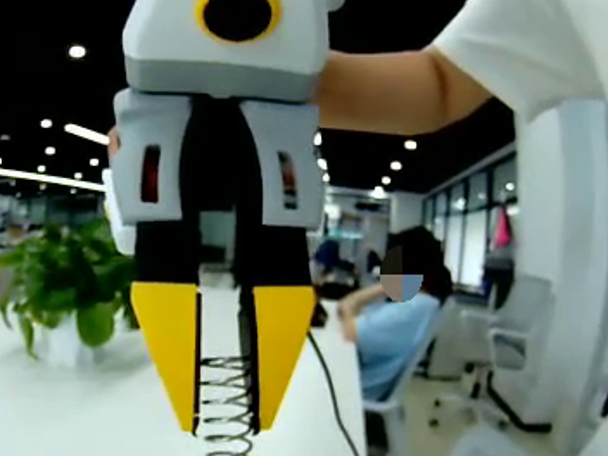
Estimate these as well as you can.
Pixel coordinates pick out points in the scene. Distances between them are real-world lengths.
Question: How far is the spot at pixel (64, 294) away from the spot at pixel (534, 266)?
Answer: approximately 271.0 cm

Question: From this vantage point, how far off is the spot at pixel (361, 418)?
Answer: approximately 54.5 cm

Question: Is the camera closer to the spot at pixel (66, 299) than to the spot at pixel (512, 192)?
Answer: yes

Question: I want to know how far the spot at pixel (534, 266) is from the camera.
Answer: approximately 225.6 cm

Question: Need depth of the spot at pixel (64, 294) from the camera.
Answer: approximately 53.3 cm

Question: How far is the spot at pixel (308, 228) from me, looking through this camera?
Answer: approximately 13.2 cm

